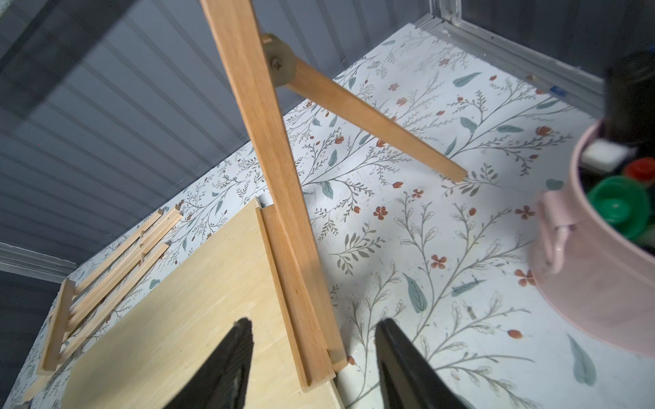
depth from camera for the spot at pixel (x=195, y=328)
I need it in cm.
32 cm.

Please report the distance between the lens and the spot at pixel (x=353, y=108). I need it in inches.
6 in.

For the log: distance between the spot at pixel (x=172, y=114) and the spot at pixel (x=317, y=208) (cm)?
38 cm.

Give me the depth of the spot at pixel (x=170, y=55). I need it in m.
0.40 m.

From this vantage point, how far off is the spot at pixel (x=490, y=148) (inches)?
10 in.

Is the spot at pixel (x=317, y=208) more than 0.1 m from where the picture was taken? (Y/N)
Y.

